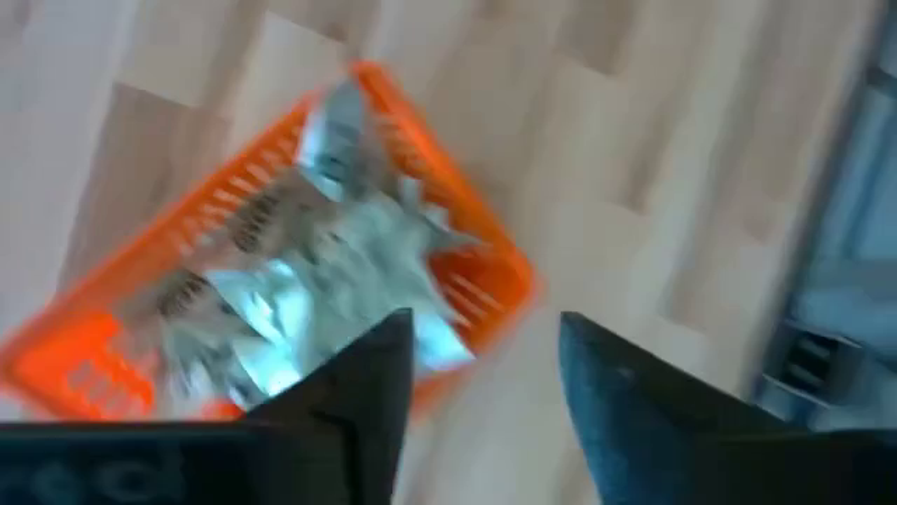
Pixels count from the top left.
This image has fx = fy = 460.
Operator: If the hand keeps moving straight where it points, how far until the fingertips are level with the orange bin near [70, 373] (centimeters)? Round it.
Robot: 3 cm.
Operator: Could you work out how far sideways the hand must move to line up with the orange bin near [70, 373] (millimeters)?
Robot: 135 mm to the left, more or less.
